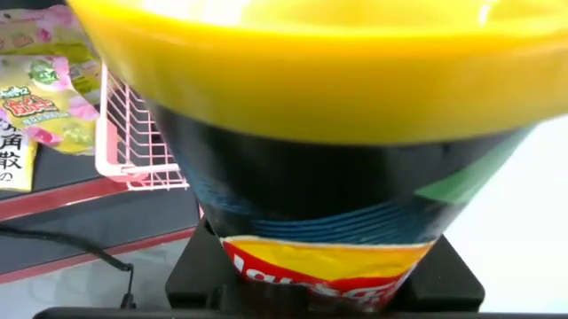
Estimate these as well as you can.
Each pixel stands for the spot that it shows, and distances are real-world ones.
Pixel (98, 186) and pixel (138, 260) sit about 19.5 in from each other.
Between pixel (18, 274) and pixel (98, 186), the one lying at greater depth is pixel (18, 274).
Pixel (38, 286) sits 35.4 in from the camera.
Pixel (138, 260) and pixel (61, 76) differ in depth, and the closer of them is pixel (61, 76).
